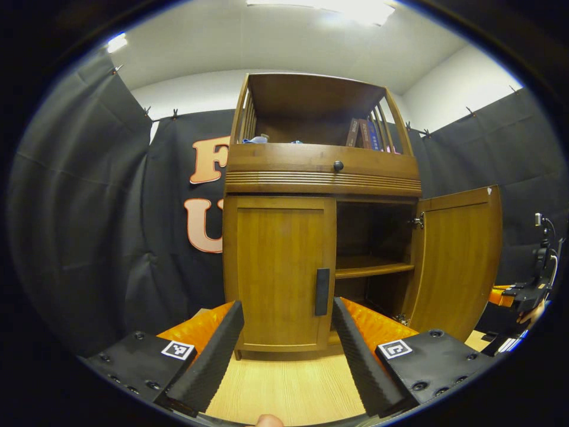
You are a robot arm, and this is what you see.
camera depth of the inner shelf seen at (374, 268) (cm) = 49
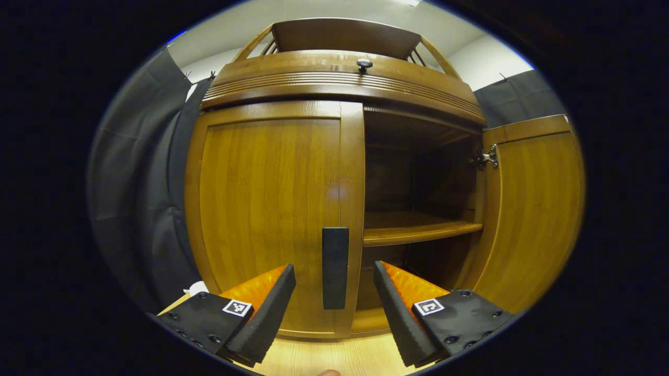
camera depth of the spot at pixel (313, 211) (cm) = 21
